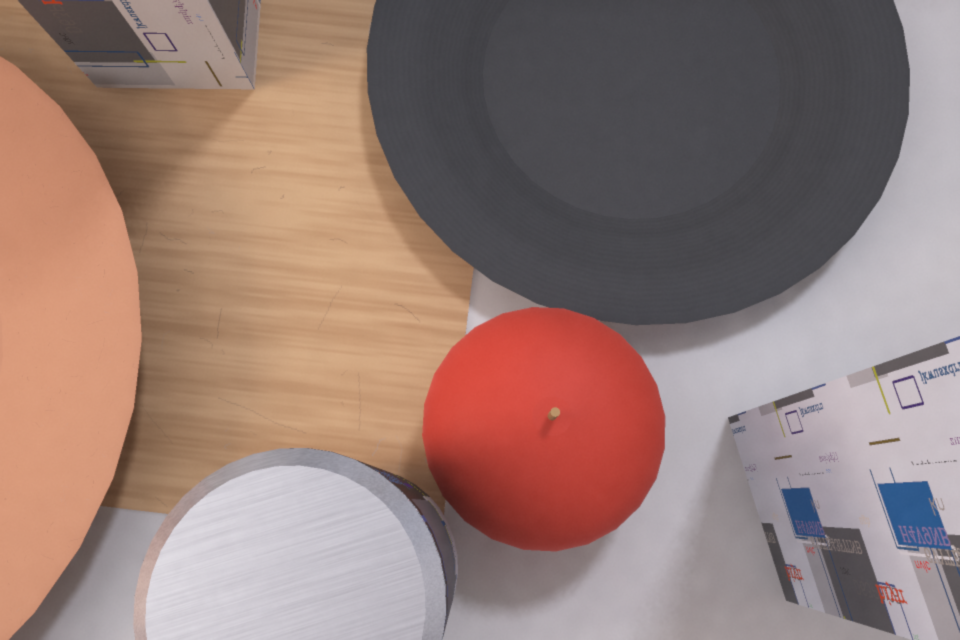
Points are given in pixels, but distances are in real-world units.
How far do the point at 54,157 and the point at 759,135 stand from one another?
0.258 metres

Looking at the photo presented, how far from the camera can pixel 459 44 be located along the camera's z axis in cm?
33.2

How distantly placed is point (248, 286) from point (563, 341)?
13.1cm

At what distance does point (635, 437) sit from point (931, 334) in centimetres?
14.3

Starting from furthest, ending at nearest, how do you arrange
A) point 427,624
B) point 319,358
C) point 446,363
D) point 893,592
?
point 319,358, point 446,363, point 893,592, point 427,624

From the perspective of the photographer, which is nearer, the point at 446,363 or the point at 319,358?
the point at 446,363

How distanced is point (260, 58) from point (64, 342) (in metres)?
0.130

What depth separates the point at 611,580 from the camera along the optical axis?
299mm

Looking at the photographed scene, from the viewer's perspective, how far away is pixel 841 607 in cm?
25.0

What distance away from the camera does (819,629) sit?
0.296m

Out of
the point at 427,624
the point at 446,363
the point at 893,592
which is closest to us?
the point at 427,624

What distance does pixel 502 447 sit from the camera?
0.791 ft

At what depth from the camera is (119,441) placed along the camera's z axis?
28.5 centimetres

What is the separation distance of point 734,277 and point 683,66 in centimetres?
8.8

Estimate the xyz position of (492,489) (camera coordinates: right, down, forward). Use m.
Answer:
(0.004, 0.048, 0.244)

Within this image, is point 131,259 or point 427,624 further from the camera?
point 131,259

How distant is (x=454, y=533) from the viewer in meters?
0.303

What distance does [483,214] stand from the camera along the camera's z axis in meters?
0.313

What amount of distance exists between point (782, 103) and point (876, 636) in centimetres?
19.4

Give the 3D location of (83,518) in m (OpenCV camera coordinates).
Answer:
(-0.128, 0.064, 0.280)

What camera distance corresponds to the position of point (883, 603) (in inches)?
8.73

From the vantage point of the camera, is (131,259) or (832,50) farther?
(832,50)

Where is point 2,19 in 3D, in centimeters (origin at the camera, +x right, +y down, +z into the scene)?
(-18.8, -11.8, 34.2)
